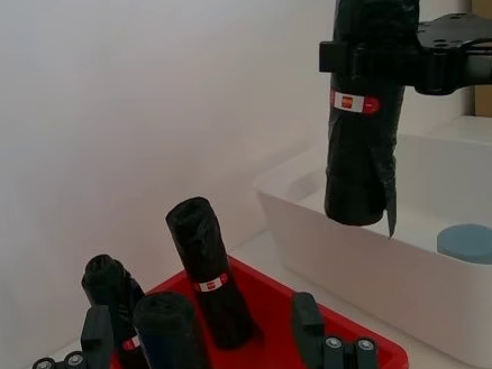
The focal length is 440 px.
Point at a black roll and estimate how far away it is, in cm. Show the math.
Position in the image: (192, 220)
Opposite edges: (191, 281), (229, 266)
Size in pixels = sqrt((229 - 191)^2 + (281 - 266)^2) = 41 px
Actual size ≈ 3.9 cm
Depth = focal length * actual size / size in pixels = 440 * 3.9 / 41 = 41.9 cm
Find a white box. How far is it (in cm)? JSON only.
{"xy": [471, 172], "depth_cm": 48.3}
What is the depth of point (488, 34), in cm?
23.1
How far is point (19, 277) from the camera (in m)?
0.498
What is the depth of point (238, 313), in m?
0.433
